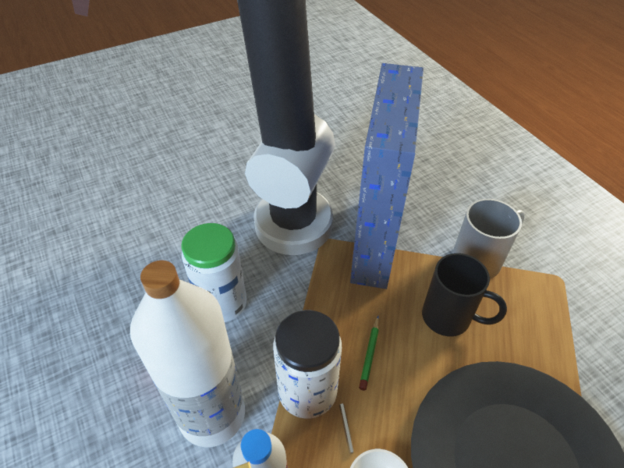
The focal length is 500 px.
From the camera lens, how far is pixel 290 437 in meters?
0.643

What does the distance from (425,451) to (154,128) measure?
81.0 centimetres

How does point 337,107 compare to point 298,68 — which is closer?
point 298,68

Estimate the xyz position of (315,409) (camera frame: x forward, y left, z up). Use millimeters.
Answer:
(634, -4, -222)

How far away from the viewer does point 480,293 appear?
2.172 feet

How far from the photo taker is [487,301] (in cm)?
77.9

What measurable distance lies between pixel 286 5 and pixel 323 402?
1.543 ft

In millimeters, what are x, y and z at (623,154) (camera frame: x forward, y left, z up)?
(2018, -1255, 322)

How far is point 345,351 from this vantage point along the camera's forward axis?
72.2 cm

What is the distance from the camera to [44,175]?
96.1 centimetres

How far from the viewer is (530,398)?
0.670 meters

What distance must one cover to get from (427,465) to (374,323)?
0.676 ft

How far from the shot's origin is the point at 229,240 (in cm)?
66.3

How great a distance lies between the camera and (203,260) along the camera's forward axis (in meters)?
0.641

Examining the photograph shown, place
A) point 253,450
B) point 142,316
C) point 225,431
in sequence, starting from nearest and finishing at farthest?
point 142,316, point 253,450, point 225,431

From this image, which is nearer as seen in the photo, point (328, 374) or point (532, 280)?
point (328, 374)

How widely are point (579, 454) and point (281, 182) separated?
0.525m
